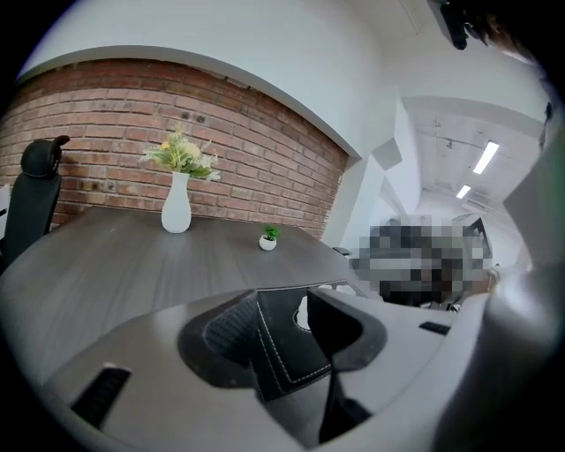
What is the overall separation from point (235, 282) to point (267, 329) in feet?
0.659

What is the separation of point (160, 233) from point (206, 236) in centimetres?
16.0

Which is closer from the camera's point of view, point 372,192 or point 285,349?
point 285,349

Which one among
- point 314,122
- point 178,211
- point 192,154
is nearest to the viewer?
point 192,154

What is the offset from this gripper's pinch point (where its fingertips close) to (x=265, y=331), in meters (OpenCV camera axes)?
(-0.026, 0.053, 0.002)

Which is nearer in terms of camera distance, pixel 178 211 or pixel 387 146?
pixel 178 211

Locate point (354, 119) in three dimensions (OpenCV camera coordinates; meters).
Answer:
(0.498, -0.746, 0.716)

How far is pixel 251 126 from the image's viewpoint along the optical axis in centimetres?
56.0

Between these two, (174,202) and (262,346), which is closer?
(262,346)

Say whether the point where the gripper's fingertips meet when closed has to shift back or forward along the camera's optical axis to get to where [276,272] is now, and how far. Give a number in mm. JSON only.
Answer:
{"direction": "forward", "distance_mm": 267}

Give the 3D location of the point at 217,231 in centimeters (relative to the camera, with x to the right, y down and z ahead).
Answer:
(-26.7, 2.4, 50.7)

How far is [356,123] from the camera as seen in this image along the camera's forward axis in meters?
0.735

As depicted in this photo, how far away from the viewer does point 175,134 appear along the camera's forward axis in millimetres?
273

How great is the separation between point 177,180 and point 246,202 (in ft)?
1.259

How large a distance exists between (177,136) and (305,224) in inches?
36.26

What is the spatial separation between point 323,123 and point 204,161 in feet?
2.194

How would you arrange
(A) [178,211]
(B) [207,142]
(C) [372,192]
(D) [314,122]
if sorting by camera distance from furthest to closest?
(C) [372,192] > (D) [314,122] > (B) [207,142] > (A) [178,211]

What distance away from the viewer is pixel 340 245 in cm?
106.0

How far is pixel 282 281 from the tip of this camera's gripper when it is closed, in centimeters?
25.7

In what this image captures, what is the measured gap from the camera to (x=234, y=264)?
35.1 centimetres

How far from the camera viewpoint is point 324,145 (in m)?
0.834

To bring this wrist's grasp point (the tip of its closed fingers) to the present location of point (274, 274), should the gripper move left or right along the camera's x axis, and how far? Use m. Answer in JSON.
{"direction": "left", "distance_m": 0.034}

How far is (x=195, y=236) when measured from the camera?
1.374ft

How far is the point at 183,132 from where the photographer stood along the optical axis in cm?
41.7

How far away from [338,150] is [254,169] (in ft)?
2.343

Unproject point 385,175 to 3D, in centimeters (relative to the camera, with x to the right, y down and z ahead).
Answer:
(110.2, -54.7, 117.7)

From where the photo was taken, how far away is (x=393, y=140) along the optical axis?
72.2 cm
